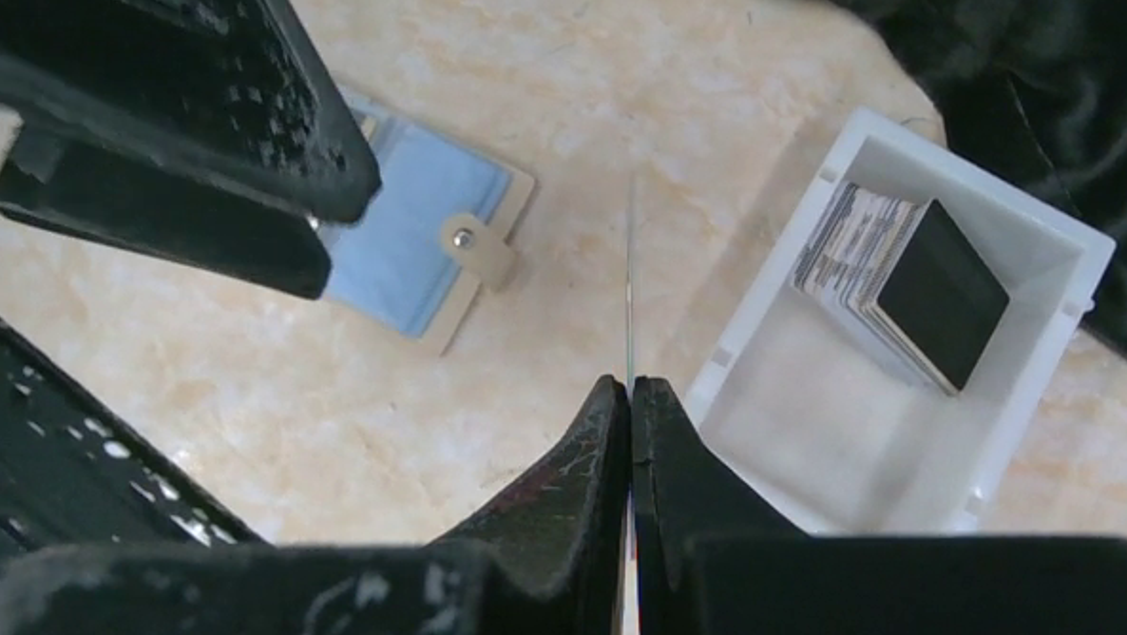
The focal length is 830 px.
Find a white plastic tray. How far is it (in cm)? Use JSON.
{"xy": [867, 451], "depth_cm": 39.4}
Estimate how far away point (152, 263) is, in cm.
42.3
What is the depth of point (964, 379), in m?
0.385
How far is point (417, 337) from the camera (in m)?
0.409
